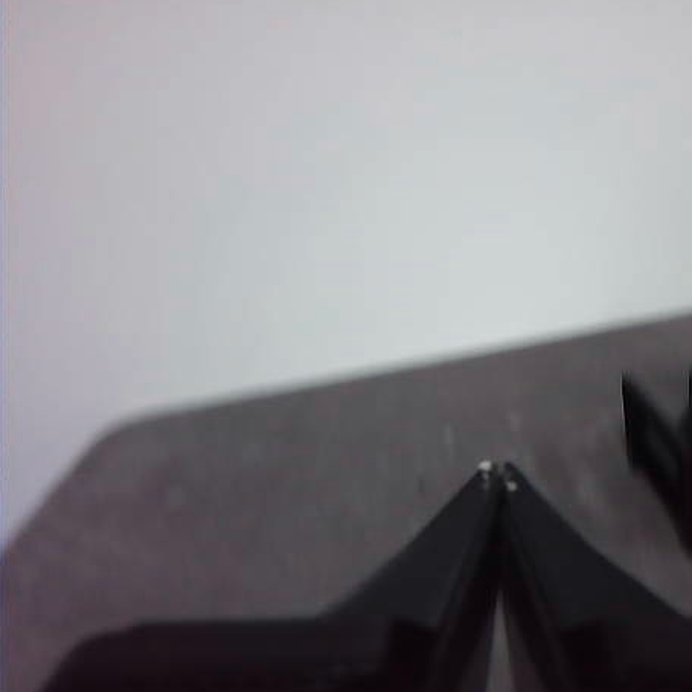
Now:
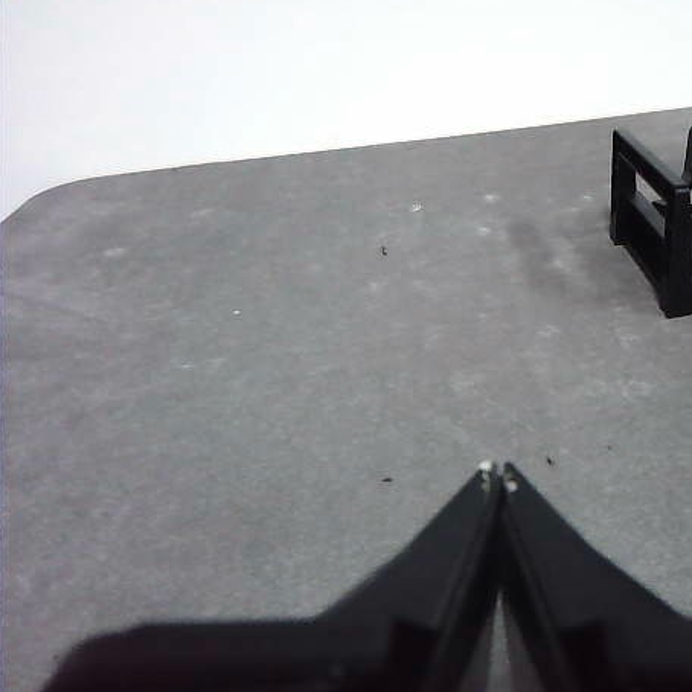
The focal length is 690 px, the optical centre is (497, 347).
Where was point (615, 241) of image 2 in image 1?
[632, 468]
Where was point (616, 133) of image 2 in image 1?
[625, 378]
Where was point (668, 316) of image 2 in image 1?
[688, 553]
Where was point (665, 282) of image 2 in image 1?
[681, 513]
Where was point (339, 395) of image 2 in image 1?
hidden
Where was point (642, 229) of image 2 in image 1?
[656, 462]
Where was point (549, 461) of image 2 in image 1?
out of view
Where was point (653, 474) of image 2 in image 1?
out of view
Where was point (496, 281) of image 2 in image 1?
hidden
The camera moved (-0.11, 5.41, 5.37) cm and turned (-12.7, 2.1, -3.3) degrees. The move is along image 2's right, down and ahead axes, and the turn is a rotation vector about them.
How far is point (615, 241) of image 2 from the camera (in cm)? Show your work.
In image 1: (632, 468)
Lens distortion: small
With the camera's turn undone = (632, 468) rotated by (12.7, -2.1, 3.3) degrees = (601, 320)
Parallax in y = 320 - 241 = 79 px
Pixels from centre = 320 - 347 = -27 px
Depth = (focal length * move down - pixels from centre * move ahead) / parallax = (690 * 5.41 - (-27) * 5.37) / 79 = (3732.9 - (-144.99)) / 79 = 3877.89 / 79 = 49.1 cm
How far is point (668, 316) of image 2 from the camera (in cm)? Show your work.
In image 1: (688, 553)
Lens distortion: small
With the camera's turn undone = (688, 553) rotated by (12.7, -2.1, 3.3) degrees = (647, 403)
Parallax in y = 403 - 316 = 87 px
Pixels from centre = 403 - 347 = 56 px
Depth = (focal length * move down - pixels from centre * move ahead) / parallax = (690 * 5.41 - 56 * 5.37) / 87 = (3732.9 - 300.72) / 87 = 3432.18 / 87 = 39.5 cm
